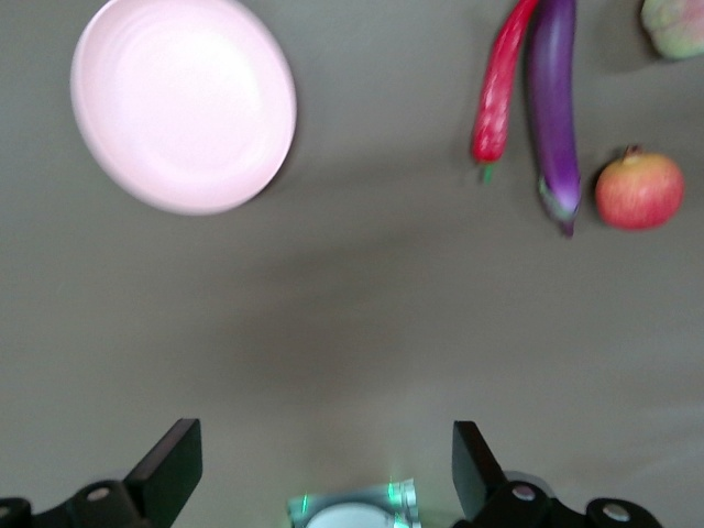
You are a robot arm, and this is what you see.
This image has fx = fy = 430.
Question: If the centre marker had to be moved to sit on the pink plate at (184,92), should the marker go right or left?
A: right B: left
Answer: B: left

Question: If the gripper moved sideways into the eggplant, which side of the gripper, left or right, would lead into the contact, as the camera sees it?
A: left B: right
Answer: B: right

